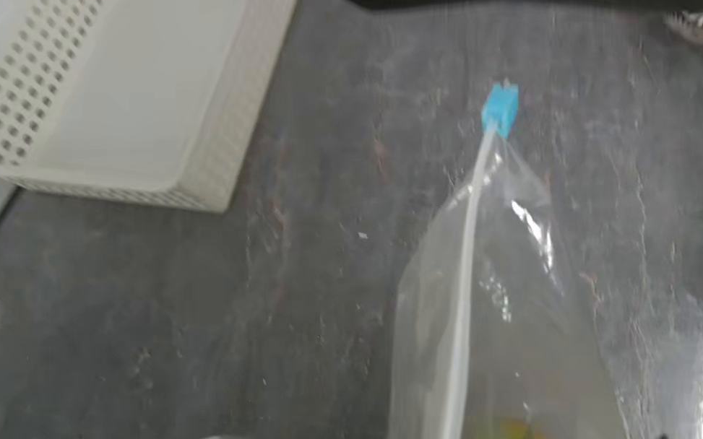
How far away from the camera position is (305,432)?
0.426m

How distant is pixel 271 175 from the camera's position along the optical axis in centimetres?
52.5

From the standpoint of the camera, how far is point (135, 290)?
0.530 m

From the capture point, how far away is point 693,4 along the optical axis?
0.253ft

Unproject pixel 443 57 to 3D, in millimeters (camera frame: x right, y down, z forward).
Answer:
(99, -162, 506)

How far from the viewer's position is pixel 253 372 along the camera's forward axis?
461 mm

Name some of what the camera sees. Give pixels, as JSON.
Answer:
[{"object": "zip-top bag", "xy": [505, 338]}]

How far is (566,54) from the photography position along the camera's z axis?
45.8 centimetres

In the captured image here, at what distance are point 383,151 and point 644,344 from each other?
29.3 centimetres

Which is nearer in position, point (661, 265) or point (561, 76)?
point (661, 265)

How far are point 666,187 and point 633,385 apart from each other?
166 mm

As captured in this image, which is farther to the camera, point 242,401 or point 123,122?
point 123,122

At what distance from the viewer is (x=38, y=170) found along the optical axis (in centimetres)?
50.3

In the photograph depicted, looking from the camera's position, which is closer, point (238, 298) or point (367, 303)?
point (367, 303)

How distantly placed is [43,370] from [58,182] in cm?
16.6

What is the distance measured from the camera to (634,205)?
38.6cm

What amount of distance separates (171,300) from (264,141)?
0.167 m

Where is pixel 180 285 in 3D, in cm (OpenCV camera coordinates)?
(-15.2, 5.8, 51.5)
